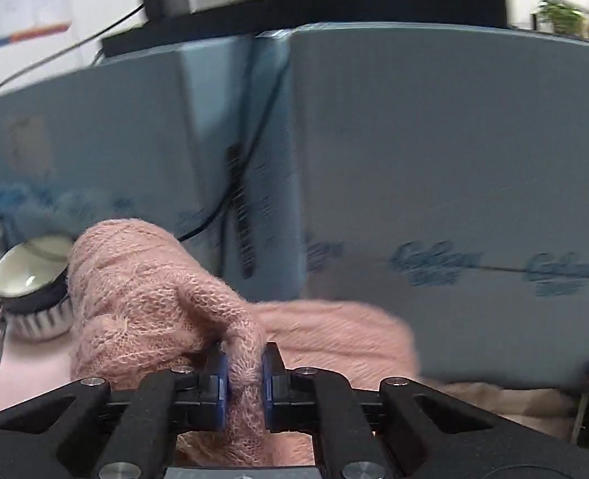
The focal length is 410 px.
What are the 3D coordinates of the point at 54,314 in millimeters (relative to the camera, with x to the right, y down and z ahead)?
(-254, 80, 385)

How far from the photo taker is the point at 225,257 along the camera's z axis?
1.070ft

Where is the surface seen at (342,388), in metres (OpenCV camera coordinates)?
(0.011, 0.034, 0.090)

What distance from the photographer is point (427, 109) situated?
20.7 centimetres

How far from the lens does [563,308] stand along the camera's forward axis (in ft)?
0.768

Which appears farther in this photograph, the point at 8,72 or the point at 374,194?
the point at 8,72

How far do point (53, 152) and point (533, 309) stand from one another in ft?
1.495

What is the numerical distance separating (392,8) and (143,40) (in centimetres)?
25.4

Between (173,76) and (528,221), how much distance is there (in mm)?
241

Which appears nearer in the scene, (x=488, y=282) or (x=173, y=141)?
(x=488, y=282)

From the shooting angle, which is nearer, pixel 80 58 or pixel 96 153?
pixel 96 153

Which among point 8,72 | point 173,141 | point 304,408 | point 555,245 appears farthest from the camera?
point 8,72

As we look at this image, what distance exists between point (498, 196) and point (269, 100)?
0.176 m

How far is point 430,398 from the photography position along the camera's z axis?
0.274 feet

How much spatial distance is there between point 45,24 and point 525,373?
240.4cm

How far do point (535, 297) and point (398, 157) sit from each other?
13.1 centimetres

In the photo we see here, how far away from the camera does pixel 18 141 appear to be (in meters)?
0.408

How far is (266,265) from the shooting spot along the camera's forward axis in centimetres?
37.5

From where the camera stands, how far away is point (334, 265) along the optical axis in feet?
0.875

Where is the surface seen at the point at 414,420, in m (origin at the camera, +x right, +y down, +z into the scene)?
(0.024, 0.035, 0.073)

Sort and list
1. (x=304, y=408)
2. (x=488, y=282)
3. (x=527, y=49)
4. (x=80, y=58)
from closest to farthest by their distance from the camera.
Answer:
(x=304, y=408)
(x=527, y=49)
(x=488, y=282)
(x=80, y=58)

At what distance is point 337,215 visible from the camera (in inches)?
9.82

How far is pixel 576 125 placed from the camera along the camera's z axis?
0.605ft
